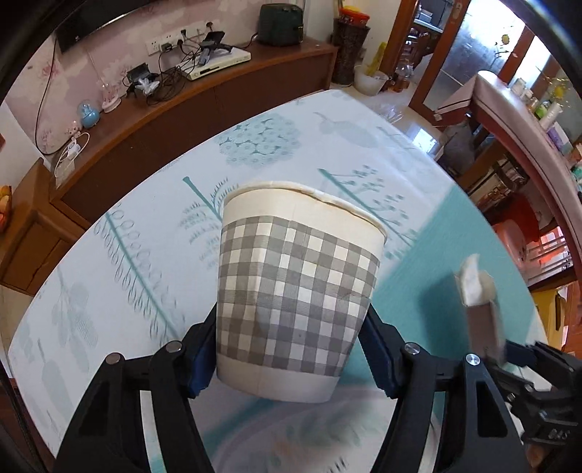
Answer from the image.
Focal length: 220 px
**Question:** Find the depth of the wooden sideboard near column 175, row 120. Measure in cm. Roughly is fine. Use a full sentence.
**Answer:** The wooden sideboard near column 175, row 120 has a depth from the camera of 77 centimetres.

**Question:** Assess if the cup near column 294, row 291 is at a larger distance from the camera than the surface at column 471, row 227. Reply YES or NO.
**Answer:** NO.

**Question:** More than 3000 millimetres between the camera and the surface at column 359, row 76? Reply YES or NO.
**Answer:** NO.

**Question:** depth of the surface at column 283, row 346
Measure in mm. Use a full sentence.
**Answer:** The range from the camera to the surface at column 283, row 346 is 75 millimetres.

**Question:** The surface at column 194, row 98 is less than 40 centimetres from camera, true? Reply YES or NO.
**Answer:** NO.

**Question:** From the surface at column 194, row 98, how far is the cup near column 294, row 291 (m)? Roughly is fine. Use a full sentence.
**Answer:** Measured in 3D, the distance from the surface at column 194, row 98 to the cup near column 294, row 291 is 1.03 metres.

